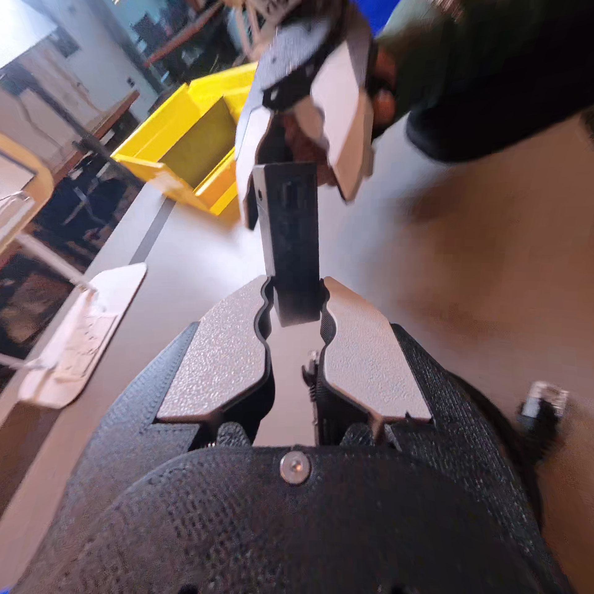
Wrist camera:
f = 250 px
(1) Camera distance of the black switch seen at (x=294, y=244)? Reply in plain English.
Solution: The depth of the black switch seen at (x=294, y=244) is 11.7 centimetres.
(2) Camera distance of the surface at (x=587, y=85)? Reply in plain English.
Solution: The depth of the surface at (x=587, y=85) is 21.8 centimetres.
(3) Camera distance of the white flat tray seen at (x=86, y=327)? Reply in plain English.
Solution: The depth of the white flat tray seen at (x=86, y=327) is 37.8 centimetres.
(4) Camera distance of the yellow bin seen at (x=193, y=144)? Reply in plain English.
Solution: The depth of the yellow bin seen at (x=193, y=144) is 45.4 centimetres.
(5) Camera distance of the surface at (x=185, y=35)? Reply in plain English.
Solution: The depth of the surface at (x=185, y=35) is 228.7 centimetres.
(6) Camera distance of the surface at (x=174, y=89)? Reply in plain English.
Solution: The depth of the surface at (x=174, y=89) is 494.5 centimetres.
